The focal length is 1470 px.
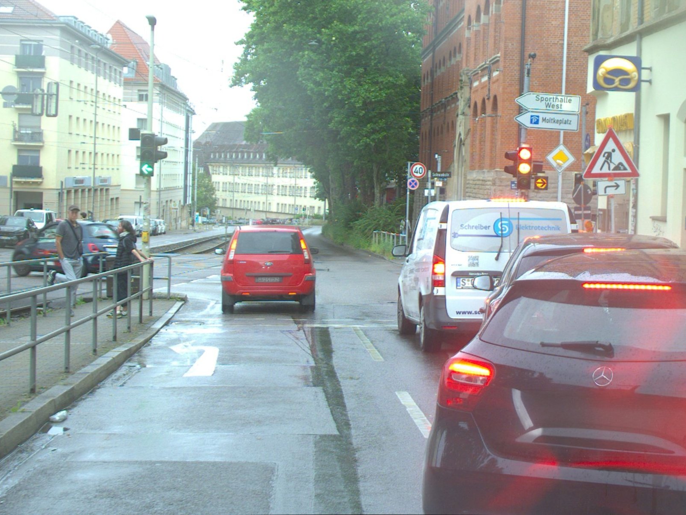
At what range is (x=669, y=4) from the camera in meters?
27.8

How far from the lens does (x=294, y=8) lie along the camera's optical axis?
261ft

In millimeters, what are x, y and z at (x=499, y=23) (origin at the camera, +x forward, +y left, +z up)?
(61120, -6518, 9683)

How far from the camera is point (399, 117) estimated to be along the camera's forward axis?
3140 inches

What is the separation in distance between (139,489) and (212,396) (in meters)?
4.77

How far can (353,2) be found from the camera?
257 ft

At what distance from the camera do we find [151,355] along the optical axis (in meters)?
16.9

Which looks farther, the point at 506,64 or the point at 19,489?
the point at 506,64

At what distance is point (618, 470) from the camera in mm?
5553

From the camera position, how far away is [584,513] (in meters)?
5.55

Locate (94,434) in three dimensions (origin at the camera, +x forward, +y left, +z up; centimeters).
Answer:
(1058, 178, -126)

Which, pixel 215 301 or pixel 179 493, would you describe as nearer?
pixel 179 493

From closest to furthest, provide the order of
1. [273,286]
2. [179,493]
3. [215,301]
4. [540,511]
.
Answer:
[540,511] < [179,493] < [273,286] < [215,301]

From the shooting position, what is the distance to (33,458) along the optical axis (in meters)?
9.72

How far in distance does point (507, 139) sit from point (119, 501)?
50628mm

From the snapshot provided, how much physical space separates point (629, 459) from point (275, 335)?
1487cm

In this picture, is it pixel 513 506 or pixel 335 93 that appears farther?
pixel 335 93

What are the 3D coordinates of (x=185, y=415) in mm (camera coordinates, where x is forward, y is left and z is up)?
(11800, 1265, -1255)

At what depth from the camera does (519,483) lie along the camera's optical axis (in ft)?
19.0

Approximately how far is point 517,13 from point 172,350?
39013 millimetres

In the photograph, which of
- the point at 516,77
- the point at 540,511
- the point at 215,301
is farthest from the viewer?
the point at 516,77

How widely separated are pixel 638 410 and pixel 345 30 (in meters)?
72.8

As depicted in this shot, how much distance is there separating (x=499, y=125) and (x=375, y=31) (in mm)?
20741
